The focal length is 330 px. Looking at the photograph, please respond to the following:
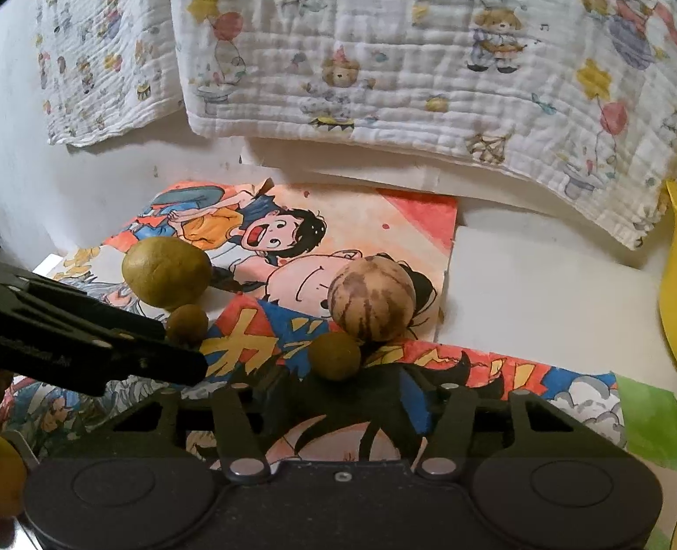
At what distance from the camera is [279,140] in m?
0.28

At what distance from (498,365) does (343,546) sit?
15.9 cm

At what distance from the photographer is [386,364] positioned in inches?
6.95

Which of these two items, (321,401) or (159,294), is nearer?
(321,401)

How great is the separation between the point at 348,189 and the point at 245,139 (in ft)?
0.39

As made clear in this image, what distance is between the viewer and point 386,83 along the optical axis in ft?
0.72

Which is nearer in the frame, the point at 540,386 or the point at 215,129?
the point at 540,386

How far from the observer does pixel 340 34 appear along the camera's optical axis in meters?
0.20

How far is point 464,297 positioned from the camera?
0.22 meters

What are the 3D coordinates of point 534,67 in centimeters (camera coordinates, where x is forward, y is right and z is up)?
(16.4, 13.4, 14.8)

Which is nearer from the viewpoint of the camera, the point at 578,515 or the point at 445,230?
the point at 578,515

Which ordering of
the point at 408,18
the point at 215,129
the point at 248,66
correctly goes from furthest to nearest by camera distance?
1. the point at 215,129
2. the point at 248,66
3. the point at 408,18

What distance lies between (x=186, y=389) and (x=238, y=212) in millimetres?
211

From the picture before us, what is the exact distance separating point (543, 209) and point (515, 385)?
168 millimetres

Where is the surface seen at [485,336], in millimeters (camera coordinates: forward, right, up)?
(188, 92, -38)

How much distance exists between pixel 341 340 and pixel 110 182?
1.850 ft

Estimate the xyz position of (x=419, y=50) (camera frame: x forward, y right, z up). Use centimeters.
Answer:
(19.4, 5.8, 16.5)

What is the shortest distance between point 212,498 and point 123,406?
0.538 feet

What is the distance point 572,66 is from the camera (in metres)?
0.15

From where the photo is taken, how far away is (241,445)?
61 mm

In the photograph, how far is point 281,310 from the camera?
0.711 feet

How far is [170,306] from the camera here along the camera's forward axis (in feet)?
0.69

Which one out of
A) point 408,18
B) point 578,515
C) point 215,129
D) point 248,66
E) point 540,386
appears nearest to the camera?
point 578,515
